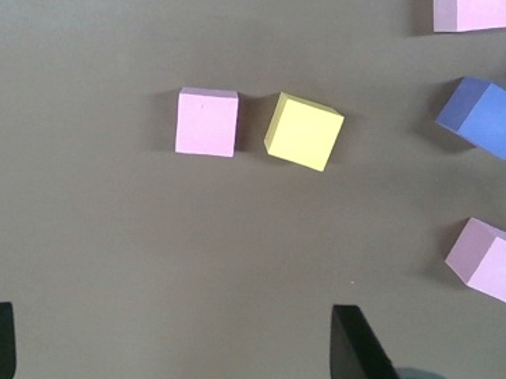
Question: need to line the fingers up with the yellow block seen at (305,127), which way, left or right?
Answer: Right, no doubt.

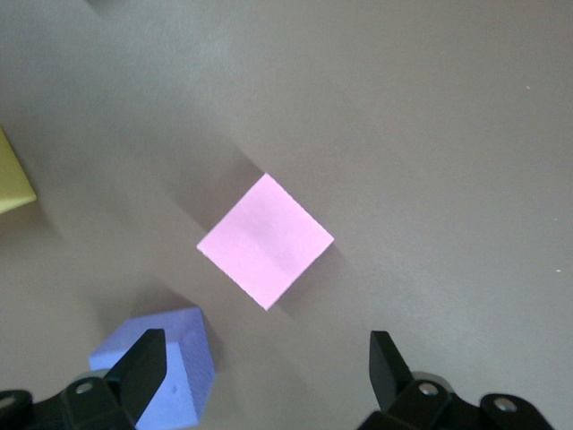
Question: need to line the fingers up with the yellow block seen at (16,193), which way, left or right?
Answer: Left, no doubt.

